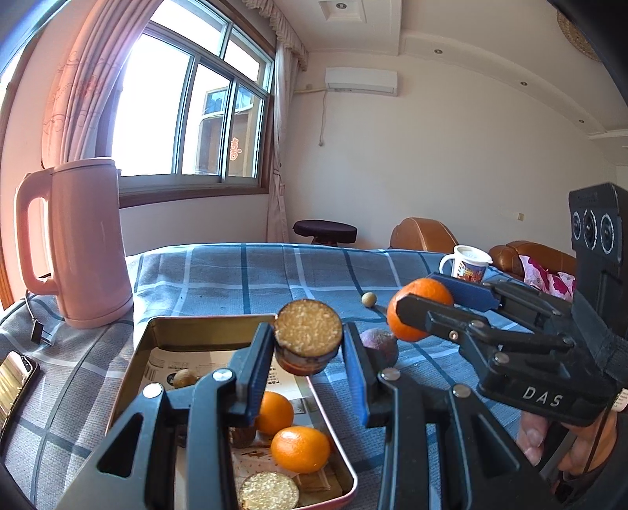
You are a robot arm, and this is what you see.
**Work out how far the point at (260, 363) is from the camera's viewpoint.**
8.8 cm

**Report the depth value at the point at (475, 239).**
221.8 cm

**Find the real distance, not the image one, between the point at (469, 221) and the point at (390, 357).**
267.9 cm

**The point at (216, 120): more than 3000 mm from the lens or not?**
No

